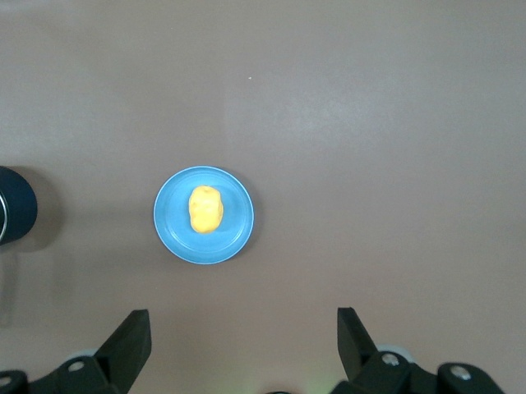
(1) How far from the tips of my gripper is the yellow potato at <205, 205>?
[A] 94 centimeters
[B] 44 centimeters
[C] 423 centimeters
[D] 199 centimeters
Solution: [B] 44 centimeters
